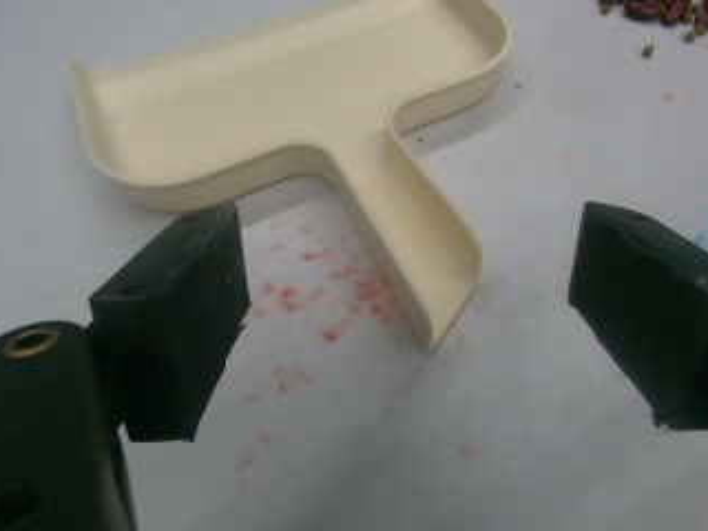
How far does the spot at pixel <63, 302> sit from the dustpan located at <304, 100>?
12.1 centimeters.
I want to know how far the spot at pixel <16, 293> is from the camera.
17.1 centimeters.
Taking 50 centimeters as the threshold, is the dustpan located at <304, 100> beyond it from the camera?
No.
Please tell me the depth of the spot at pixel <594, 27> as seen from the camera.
22.2 centimeters.
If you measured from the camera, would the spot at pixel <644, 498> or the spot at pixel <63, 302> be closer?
The spot at pixel <644, 498>.
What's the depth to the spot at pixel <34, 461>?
5.4 centimeters.
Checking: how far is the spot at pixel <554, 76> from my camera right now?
20.7 centimeters.
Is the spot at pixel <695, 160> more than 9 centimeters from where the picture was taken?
Yes.
